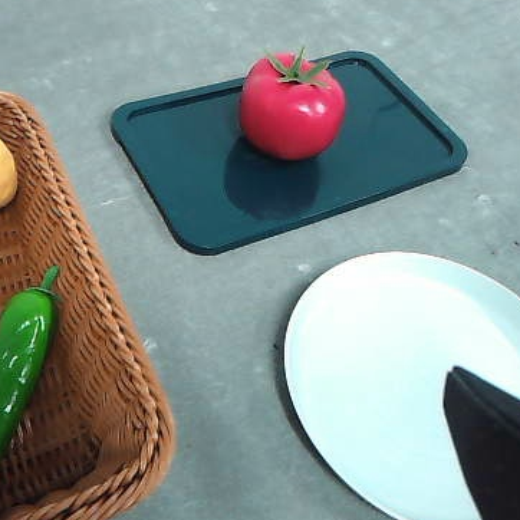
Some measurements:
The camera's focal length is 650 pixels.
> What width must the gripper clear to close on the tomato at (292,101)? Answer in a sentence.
A grasp on the tomato at (292,101) requires a jaw opening of about 7.9 cm.
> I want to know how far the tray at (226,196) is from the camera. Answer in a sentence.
The tray at (226,196) has a depth from the camera of 49.4 cm.
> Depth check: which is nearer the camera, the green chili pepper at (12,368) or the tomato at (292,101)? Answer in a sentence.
Weighing the green chili pepper at (12,368) against the tomato at (292,101) for camera distance, the nearer is the green chili pepper.
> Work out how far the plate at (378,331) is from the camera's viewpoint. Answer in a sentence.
The camera is separated from the plate at (378,331) by 42.7 cm.
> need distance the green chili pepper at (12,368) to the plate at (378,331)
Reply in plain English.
Straight-line distance, the green chili pepper at (12,368) to the plate at (378,331): 23.0 cm.
